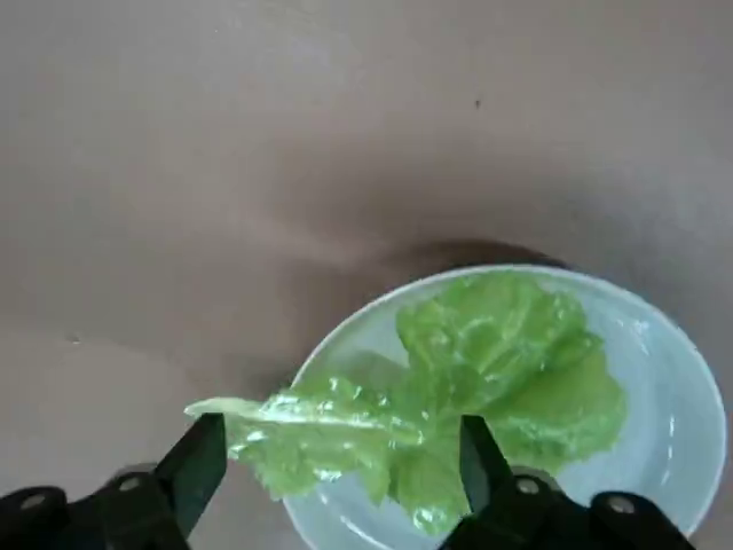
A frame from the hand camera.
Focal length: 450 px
The lettuce at (458,367) sits 16.8 cm from the camera.
In camera coordinates, pixel (575,256) has a depth of 17.3 cm.
Compared with pixel (601,523), pixel (97,377) is farther from the lens by 11.4 cm.
The depth of pixel (659,317) is 15.3 cm.
Looking through the camera, pixel (422,222) is about 17.2 cm away.
